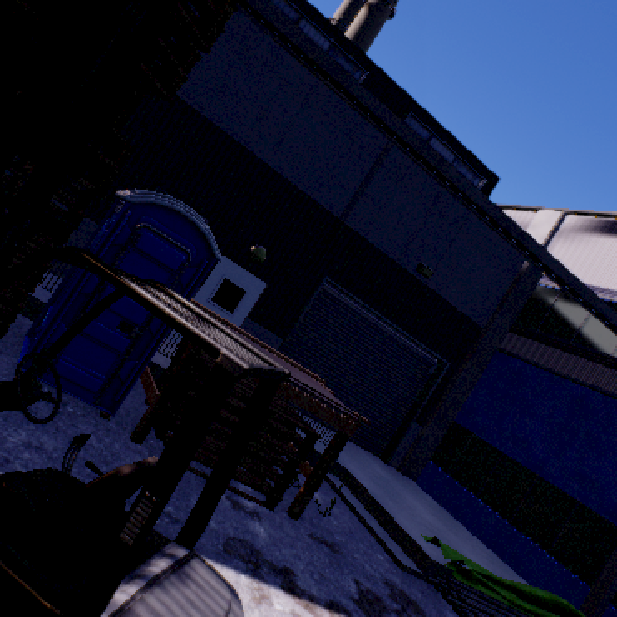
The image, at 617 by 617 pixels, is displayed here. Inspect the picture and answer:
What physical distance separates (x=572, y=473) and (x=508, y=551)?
2483 mm

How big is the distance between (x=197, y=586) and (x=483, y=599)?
29.5ft

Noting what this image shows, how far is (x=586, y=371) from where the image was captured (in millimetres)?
15121

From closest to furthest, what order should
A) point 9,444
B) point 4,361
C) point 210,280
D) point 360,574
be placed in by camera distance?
point 9,444 → point 4,361 → point 360,574 → point 210,280

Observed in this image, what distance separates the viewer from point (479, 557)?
12446 millimetres

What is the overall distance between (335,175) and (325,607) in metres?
10.1

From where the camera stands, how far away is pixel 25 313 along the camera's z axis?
870cm

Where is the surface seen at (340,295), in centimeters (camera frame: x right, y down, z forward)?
(79, -45, 1508)

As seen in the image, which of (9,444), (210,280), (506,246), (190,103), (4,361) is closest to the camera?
(9,444)

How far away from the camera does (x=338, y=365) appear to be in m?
15.5

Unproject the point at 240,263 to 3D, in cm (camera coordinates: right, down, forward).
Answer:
(-178, -118, 1329)

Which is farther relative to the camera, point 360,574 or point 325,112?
point 325,112

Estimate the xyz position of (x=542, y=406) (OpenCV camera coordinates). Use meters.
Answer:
(6.15, 2.52, 15.54)

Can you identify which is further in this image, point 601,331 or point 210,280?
point 601,331

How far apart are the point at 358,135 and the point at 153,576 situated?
42.4 feet

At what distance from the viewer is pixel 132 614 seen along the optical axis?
2.08 metres

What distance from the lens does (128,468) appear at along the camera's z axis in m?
2.31

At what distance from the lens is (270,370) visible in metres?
2.44

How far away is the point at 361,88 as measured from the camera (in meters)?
6.97

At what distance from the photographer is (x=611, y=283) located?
1581cm

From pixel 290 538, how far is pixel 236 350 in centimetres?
577

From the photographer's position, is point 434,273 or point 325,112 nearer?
point 325,112

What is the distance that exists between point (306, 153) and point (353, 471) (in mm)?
7640
